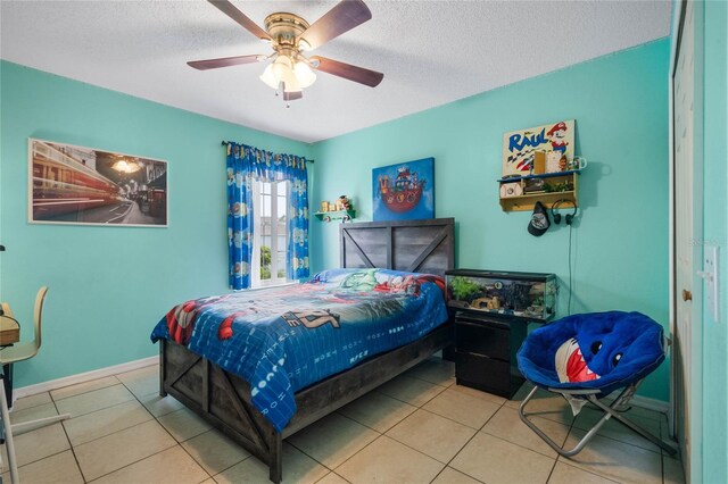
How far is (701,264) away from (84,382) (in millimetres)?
4268

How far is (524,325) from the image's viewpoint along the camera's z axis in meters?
3.00

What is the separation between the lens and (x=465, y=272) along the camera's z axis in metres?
3.15

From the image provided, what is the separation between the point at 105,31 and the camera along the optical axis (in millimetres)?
2311

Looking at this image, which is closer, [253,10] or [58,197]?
[253,10]

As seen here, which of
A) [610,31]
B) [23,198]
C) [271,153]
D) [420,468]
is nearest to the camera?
[420,468]

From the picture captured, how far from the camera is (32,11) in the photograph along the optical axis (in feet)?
6.93

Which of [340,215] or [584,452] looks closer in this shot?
[584,452]

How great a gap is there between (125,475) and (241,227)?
2683mm

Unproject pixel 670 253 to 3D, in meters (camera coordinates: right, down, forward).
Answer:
(2.01, 0.08, 2.19)

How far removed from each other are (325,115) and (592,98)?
8.53ft

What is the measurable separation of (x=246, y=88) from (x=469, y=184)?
2.39m

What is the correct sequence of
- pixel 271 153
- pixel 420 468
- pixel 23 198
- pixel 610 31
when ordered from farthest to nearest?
pixel 271 153
pixel 23 198
pixel 610 31
pixel 420 468

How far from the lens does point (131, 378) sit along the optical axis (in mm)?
3135

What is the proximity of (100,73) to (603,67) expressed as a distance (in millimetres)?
4206

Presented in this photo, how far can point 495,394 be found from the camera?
2.76 metres

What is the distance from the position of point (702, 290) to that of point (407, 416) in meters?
1.97

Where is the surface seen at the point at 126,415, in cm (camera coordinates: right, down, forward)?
(-175, 128, 248)

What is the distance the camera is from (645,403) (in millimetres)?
2545

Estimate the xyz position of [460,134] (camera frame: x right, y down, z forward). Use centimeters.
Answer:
(101, -113, 353)

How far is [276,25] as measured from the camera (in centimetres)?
212

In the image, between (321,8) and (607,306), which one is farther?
(607,306)

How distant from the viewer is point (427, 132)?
3789 millimetres
